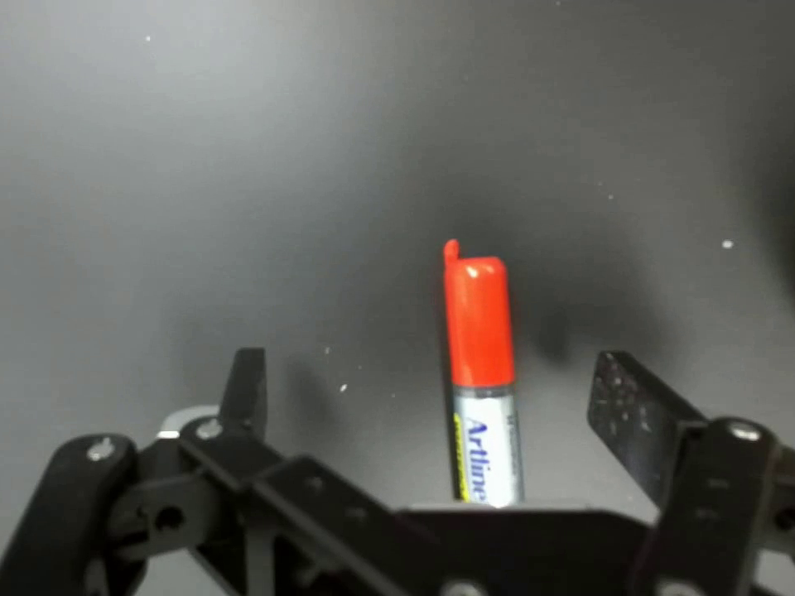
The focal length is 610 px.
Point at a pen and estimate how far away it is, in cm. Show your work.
Location: (486, 454)
Opposite edges: (452, 374), (514, 370)
Span in pixels = sqrt((514 - 452)**2 + (374 - 370)**2) = 62 px
Actual span ~ 1.8 cm
Depth = focal length * actual span / span in pixels = 610 * 1.8 / 62 = 17.7 cm
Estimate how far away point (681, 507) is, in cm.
8.8
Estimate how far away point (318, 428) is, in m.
0.200
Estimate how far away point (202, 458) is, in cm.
10.7
